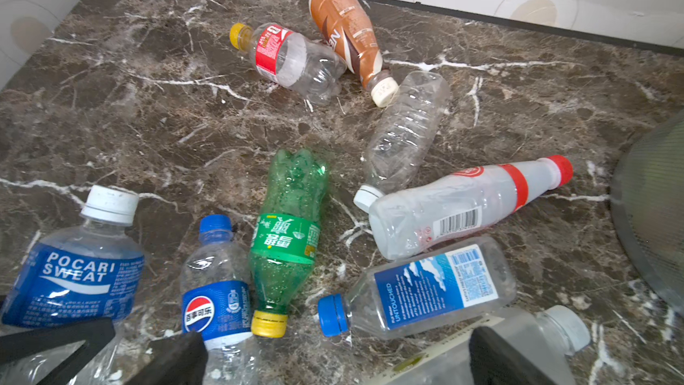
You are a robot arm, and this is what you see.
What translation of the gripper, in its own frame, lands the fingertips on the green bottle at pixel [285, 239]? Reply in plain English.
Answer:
The hand-frame displacement from the fingertips to the green bottle at pixel [285, 239] is 0.042 m to the left, 0.055 m down and 0.129 m forward.
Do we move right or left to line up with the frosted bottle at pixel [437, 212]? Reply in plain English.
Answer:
Relative to the end effector, the frosted bottle at pixel [437, 212] falls on the right.
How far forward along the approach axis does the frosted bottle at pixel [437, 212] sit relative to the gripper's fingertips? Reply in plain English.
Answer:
Ignoring sideways offset, the frosted bottle at pixel [437, 212] is ahead of the fingertips along the tool axis by 0.136 m.
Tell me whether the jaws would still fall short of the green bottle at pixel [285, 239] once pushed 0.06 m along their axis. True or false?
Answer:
true
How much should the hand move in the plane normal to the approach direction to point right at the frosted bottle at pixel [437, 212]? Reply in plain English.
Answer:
The sideways and vertical offset from the gripper's axis to the frosted bottle at pixel [437, 212] is 0.087 m to the right and 0.035 m down.
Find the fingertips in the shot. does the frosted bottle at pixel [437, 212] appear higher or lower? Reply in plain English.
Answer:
The frosted bottle at pixel [437, 212] is higher in the shot.
